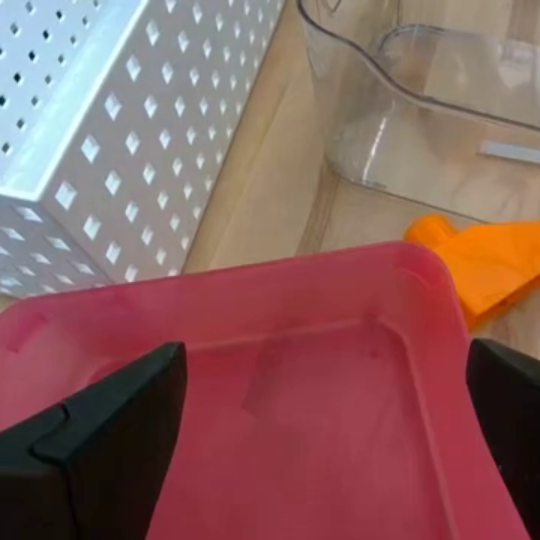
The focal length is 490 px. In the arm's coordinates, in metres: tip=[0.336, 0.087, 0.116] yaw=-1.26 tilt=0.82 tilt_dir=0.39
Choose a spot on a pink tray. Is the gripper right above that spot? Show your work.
Pink tray: at (330, 450)
Spot straight below the gripper: (333, 441)
Gap right in the picture ≈ 0.000 m
Gap up in the picture ≈ -0.004 m
Picture right, in the arm's axes = (cos(yaw), sin(yaw)) = (cos(-1.26), sin(-1.26)) = (0.306, -0.952)
Picture up, in the arm's axes = (-sin(yaw), cos(yaw)) = (0.952, 0.306)
Move = gap right * picture right + gap up * picture up = 0.000 * (0.306, -0.952) + (-0.004) * (0.952, 0.306) = (-0.004, -0.001) m
Target = tip + move = (0.336, 0.087) + (-0.004, -0.001) = (0.332, 0.086) m
Distance to move = sqrt((-0.004)^2 + (-0.001)^2) = 0.004 m
Lined up (within 0.02 m)? 0.004 < 0.02, so yes
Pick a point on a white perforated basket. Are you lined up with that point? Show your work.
White perforated basket: at (20, 122)
Spot straight below the gripper: (333, 441)
Gap right in the picture ≈ -0.194 m
Gap up in the picture ≈ 0.197 m
Picture right, in the arm's axes = (cos(yaw), sin(yaw)) = (cos(-1.26), sin(-1.26)) = (0.306, -0.952)
Picture up, in the arm's axes = (-sin(yaw), cos(yaw)) = (0.952, 0.306)
Move = gap right * picture right + gap up * picture up = -0.194 * (0.306, -0.952) + 0.197 * (0.952, 0.306) = (0.128, 0.245) m
Target = tip + move = (0.336, 0.087) + (0.128, 0.245) = (0.464, 0.332) m
Distance to move = sqrt(0.128^2 + 0.245^2) = 0.276 m
Lined up (within 0.02 m)? 0.276 >= 0.02, so no
